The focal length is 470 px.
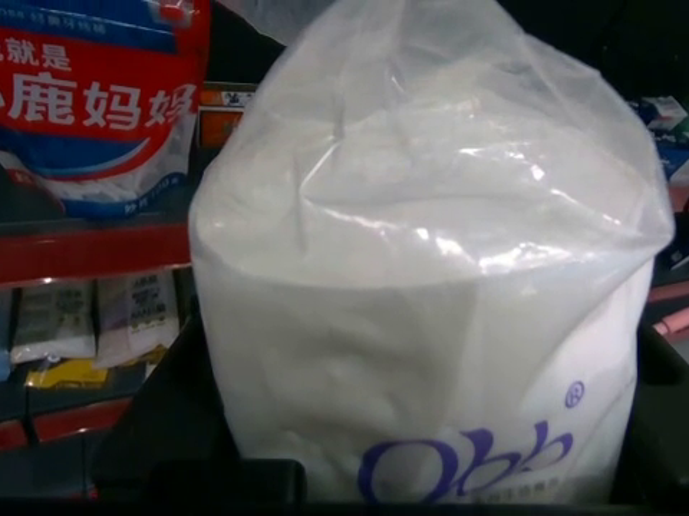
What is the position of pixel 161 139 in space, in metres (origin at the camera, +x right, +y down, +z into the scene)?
(-0.127, -0.082, 0.333)

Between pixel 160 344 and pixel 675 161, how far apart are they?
727 millimetres

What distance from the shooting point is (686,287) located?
1.167m

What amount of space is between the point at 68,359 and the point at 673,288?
1295mm

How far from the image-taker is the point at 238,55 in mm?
412

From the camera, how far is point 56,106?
298 mm

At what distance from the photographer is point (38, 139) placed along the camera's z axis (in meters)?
0.311

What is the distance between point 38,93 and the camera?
11.47 inches

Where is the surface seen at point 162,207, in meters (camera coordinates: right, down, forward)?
(-0.145, -0.040, 0.384)

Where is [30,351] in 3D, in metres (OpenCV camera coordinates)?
(-0.429, 0.129, 0.666)

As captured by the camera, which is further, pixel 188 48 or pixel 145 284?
pixel 145 284

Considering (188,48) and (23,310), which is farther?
(23,310)

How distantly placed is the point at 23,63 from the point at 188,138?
0.103 m

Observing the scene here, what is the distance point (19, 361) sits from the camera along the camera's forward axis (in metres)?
0.668

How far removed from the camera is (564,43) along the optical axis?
74.3cm

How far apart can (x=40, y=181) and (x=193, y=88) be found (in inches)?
5.23

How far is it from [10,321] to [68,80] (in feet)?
1.720

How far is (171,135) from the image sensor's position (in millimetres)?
336

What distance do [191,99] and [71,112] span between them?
0.235 feet

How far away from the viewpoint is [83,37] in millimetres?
273
